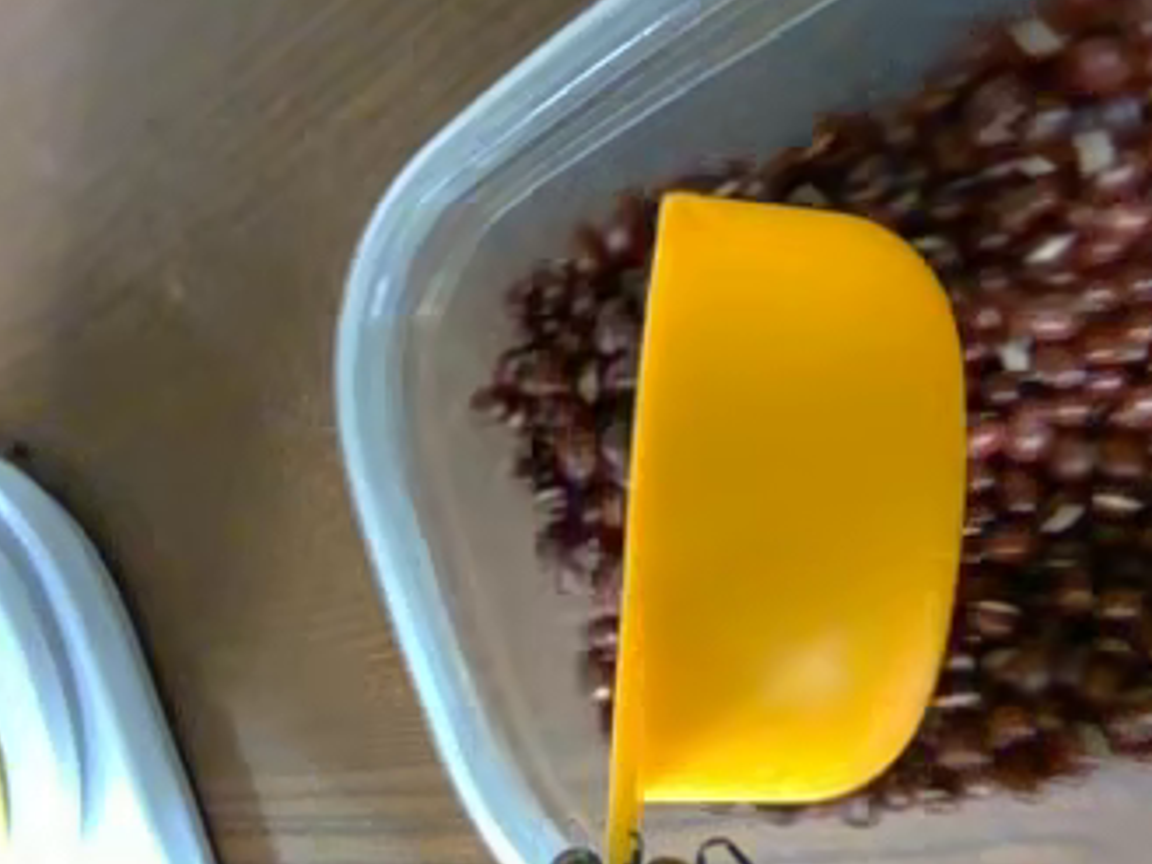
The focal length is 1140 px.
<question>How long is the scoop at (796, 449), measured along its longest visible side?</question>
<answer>2.2 inches</answer>
